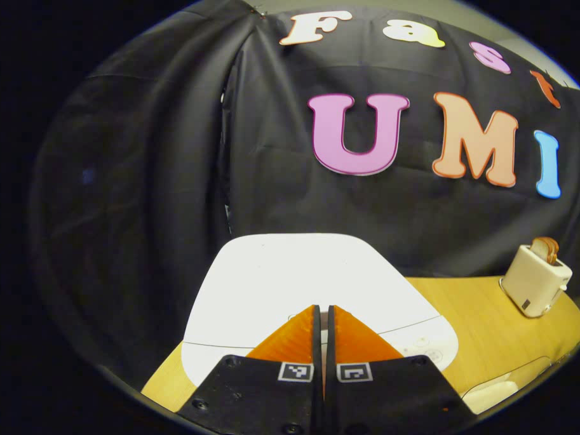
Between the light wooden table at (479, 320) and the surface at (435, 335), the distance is 42 centimetres.
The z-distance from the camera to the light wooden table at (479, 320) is 26 centimetres.
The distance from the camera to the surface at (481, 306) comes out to 30 centimetres.
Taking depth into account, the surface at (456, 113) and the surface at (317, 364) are 71 centimetres apart.
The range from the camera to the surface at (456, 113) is 37 centimetres.
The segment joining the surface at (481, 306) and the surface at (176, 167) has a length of 94 centimetres.
